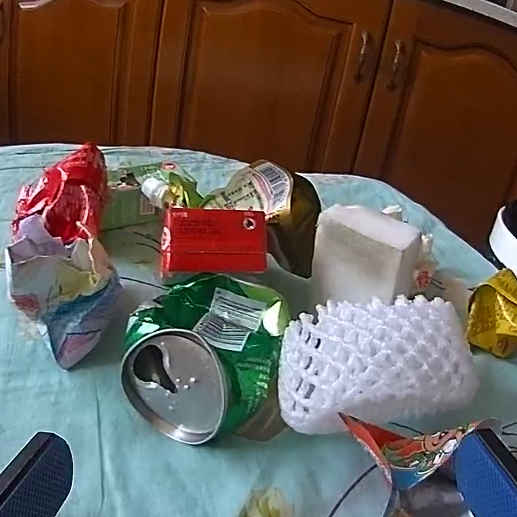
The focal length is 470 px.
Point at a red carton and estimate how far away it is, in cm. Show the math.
Pixel: (213, 240)
Endpoints: (161, 241), (267, 241)
Size in pixels = 267 - 161 = 106 px
Actual size ≈ 5.1 cm
Distance from the camera = focal length · actual size / size in pixels = 470 · 5.1 / 106 = 22.6 cm
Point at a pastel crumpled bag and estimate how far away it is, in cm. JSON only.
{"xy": [64, 295], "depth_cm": 21.2}
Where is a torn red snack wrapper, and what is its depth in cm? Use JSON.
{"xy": [423, 483], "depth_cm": 16.5}
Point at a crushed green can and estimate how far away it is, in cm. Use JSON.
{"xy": [200, 367], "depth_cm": 18.4}
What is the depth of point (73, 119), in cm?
97.8
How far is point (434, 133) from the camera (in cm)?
90.2
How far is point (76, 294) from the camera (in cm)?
21.5
